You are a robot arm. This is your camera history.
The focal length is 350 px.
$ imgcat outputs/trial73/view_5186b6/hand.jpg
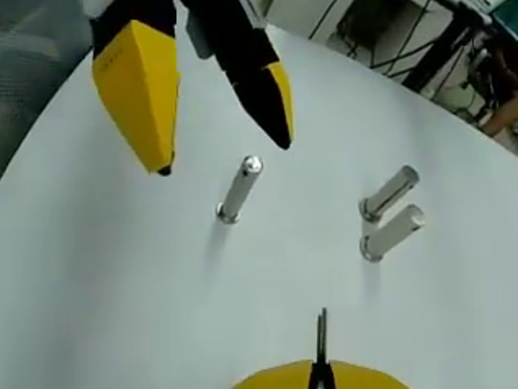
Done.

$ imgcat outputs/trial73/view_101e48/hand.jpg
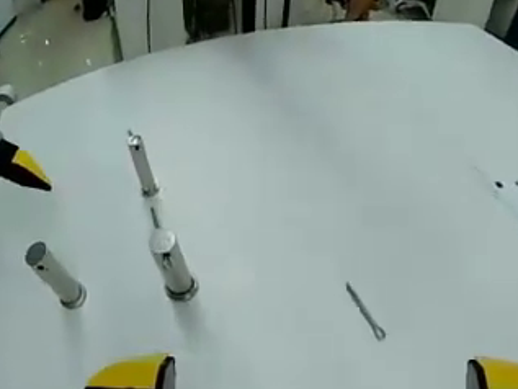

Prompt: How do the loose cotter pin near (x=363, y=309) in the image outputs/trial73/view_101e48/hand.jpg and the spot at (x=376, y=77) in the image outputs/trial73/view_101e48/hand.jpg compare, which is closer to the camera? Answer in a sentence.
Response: The loose cotter pin near (x=363, y=309) in the image outputs/trial73/view_101e48/hand.jpg is closer.

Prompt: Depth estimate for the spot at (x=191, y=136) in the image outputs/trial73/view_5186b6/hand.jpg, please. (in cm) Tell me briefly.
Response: Looks like 30.2 centimetres.

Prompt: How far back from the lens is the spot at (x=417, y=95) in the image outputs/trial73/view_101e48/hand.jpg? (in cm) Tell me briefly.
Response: It's 46.5 centimetres away.

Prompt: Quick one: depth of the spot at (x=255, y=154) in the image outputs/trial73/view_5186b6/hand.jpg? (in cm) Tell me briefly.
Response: 31.6 centimetres from the camera.

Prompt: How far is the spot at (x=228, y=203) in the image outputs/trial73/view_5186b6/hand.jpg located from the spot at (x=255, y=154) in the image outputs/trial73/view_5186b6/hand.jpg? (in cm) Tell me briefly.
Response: About 7.9 centimetres, straight-line.

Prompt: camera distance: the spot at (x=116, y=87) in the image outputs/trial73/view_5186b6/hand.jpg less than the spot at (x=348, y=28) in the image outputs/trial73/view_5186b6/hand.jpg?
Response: Yep

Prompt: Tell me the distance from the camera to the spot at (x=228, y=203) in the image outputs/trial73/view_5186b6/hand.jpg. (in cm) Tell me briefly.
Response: Depth: 25.2 centimetres.

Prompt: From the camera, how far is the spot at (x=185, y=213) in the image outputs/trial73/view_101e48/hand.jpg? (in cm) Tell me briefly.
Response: I'd say 31.3 centimetres.

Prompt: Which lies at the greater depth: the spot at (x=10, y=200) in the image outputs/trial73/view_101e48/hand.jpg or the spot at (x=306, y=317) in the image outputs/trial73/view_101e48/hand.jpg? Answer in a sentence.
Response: My answer is the spot at (x=10, y=200) in the image outputs/trial73/view_101e48/hand.jpg.

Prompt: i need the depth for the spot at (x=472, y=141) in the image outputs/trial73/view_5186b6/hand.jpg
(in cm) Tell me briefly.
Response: The depth is 52.1 centimetres.

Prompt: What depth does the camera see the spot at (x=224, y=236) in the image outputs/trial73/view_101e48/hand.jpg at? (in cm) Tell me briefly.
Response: Estimated at 29.6 centimetres.

